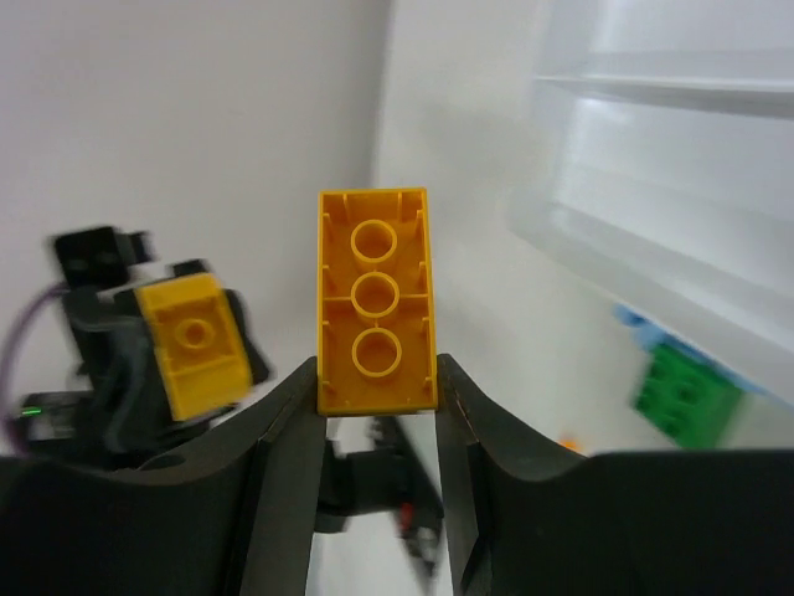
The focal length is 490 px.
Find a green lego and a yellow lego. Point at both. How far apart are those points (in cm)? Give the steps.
Green lego: at (687, 400), depth ≈ 18.7 cm
Yellow lego: at (376, 322), depth ≈ 12.8 cm
Gap in the image plane ≈ 12.1 cm
Depth gap = 18.7 - 12.8 = 5.9 cm
Distance = √(gap in the image plane² + depth gap²) = √(12.1² + 5.9²) = 13.5 cm
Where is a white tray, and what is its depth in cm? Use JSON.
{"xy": [660, 198], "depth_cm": 20.1}
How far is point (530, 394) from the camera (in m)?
0.293
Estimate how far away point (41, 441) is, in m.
0.294
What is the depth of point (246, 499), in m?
0.068
